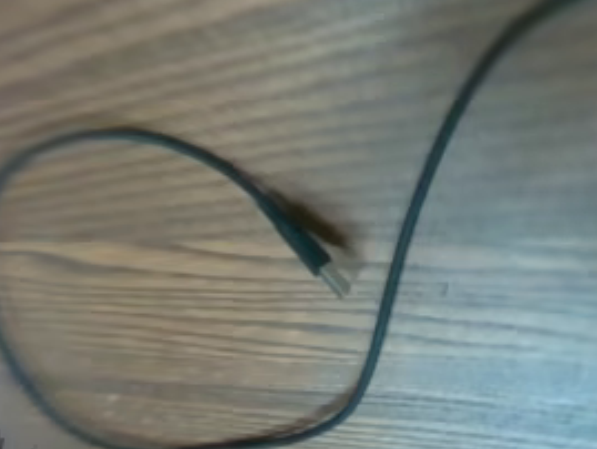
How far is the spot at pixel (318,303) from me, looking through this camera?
0.30 metres
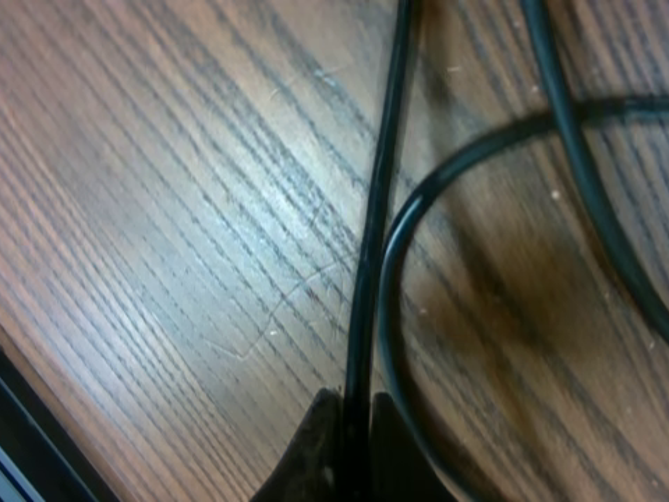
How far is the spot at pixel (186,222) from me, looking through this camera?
0.13 metres
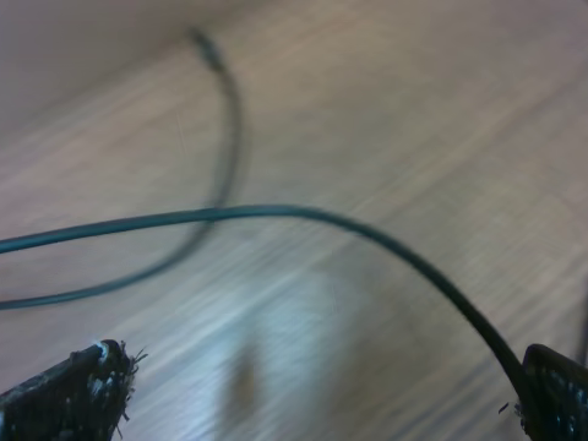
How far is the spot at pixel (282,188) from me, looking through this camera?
0.22 metres
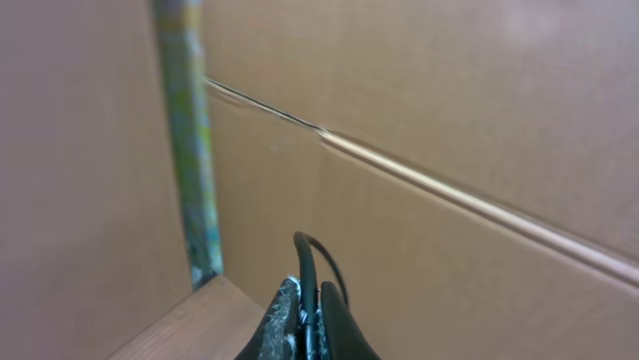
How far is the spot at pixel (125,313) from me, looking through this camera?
0.54 metres
